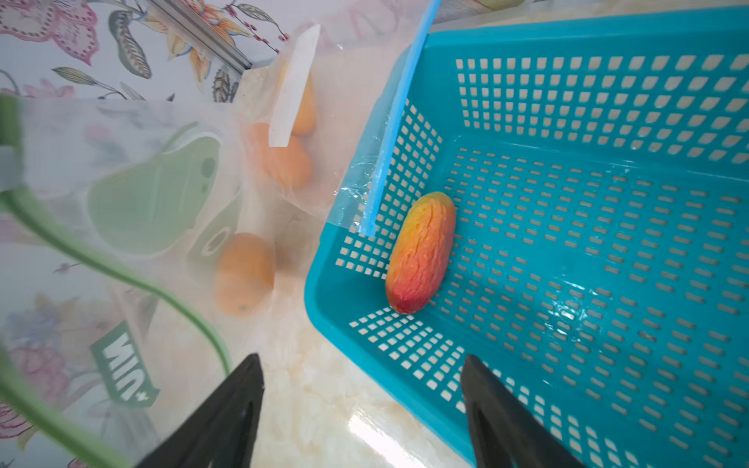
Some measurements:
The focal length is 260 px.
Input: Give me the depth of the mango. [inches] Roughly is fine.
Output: about 10 in
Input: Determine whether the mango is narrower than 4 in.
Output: yep
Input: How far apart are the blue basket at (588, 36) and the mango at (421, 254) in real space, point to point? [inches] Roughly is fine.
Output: about 7 in
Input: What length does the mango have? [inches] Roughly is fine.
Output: about 5 in
